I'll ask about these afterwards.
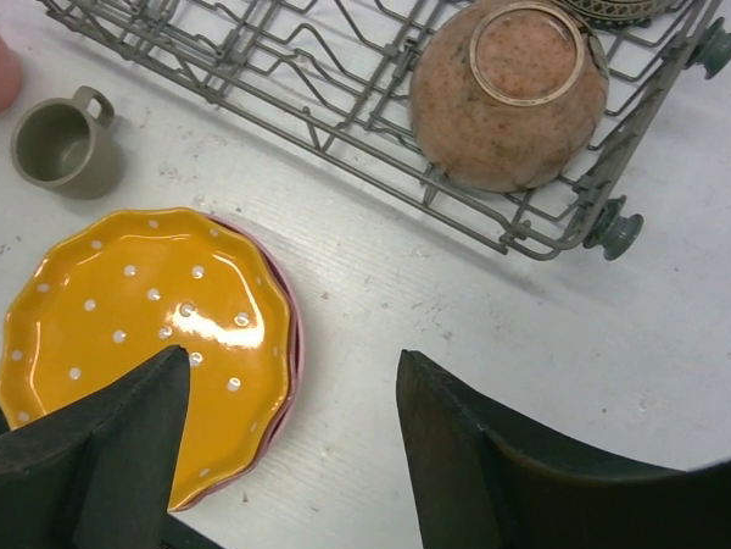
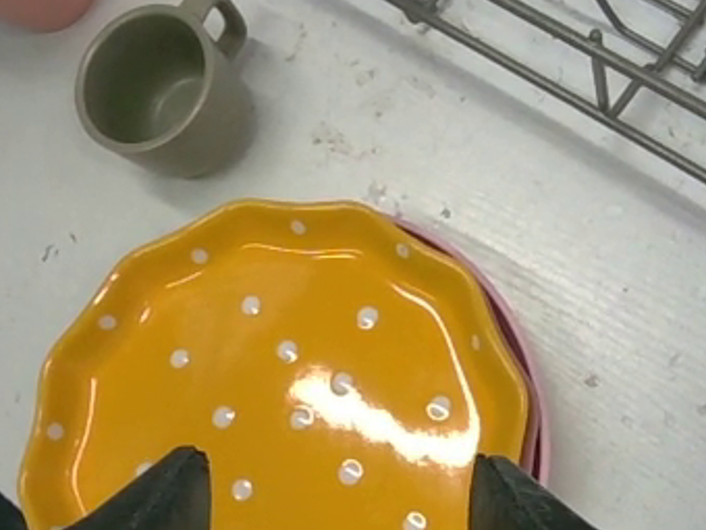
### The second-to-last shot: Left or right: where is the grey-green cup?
Left.

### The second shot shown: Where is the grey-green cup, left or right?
Left.

